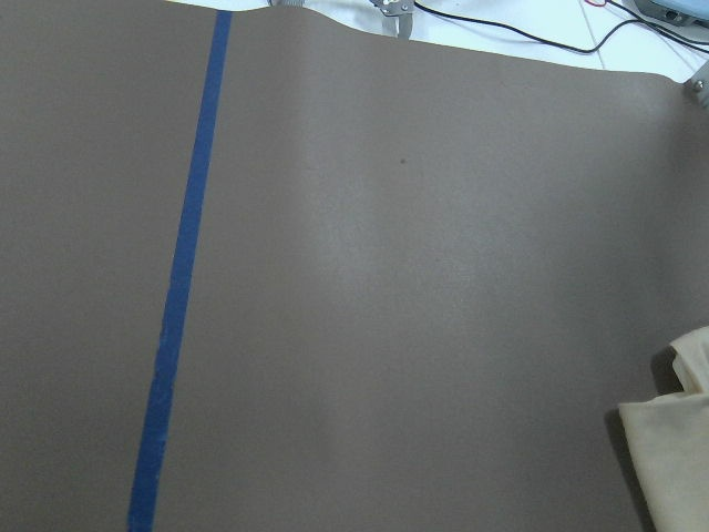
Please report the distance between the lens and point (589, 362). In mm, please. approx. 279 mm
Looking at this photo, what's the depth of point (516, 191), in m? approx. 0.328 m
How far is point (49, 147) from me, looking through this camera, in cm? approx. 27.6 cm
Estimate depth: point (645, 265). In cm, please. approx. 32.0 cm
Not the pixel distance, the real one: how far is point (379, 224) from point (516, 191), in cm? approx. 9.8 cm
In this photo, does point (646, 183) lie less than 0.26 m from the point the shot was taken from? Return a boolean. false
